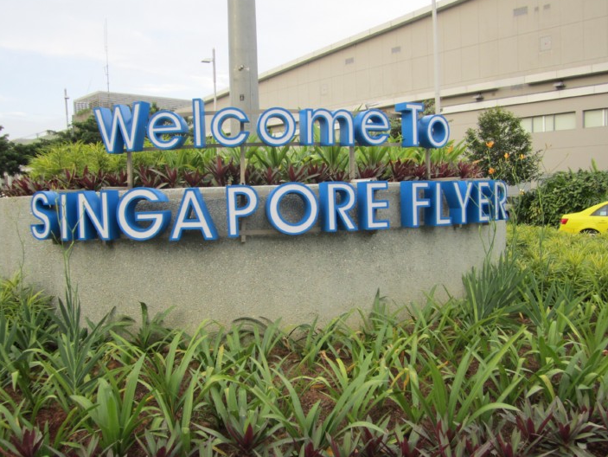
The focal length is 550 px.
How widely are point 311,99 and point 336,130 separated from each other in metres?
37.6

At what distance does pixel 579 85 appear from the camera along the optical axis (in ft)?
102

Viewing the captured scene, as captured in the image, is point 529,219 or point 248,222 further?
point 529,219

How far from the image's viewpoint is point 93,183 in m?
5.60

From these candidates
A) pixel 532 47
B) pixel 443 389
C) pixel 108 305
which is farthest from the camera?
pixel 532 47

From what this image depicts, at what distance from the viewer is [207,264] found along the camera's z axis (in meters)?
5.01

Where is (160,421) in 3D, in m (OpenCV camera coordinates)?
(-0.86, 1.15, 3.24)

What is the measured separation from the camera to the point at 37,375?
4.18 metres

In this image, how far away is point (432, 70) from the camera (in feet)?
119

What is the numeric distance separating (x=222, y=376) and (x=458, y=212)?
3.29m

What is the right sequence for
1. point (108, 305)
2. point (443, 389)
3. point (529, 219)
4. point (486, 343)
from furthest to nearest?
point (529, 219) → point (108, 305) → point (486, 343) → point (443, 389)

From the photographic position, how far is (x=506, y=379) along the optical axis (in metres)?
3.56

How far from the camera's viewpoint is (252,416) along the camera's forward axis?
3142mm

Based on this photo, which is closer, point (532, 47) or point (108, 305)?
point (108, 305)

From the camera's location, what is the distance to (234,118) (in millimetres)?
5017

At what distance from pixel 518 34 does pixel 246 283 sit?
33173mm

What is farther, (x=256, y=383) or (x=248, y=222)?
(x=248, y=222)

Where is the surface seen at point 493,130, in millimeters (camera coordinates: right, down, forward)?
(7650, -3964, 22192)

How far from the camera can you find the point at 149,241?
5.05 metres

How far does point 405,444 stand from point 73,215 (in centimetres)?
358

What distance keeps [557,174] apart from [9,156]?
10867 mm

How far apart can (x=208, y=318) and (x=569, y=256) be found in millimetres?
4062

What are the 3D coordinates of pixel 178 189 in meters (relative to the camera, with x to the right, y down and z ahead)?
(-1.17, -0.37, 5.10)
